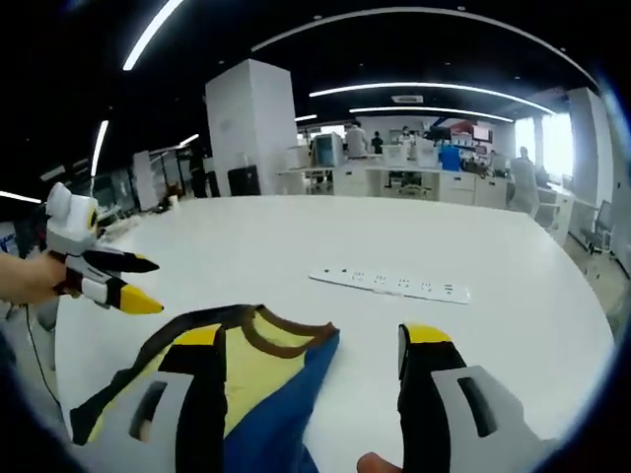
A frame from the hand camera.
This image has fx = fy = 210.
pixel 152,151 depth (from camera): 14.8 feet
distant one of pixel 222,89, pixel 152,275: Pixel 222,89
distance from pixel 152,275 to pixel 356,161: 8.2 feet
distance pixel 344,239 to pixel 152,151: 22.2 feet
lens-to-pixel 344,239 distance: 1.7 feet
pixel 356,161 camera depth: 8.1 feet
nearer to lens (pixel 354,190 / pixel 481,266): Pixel 481,266
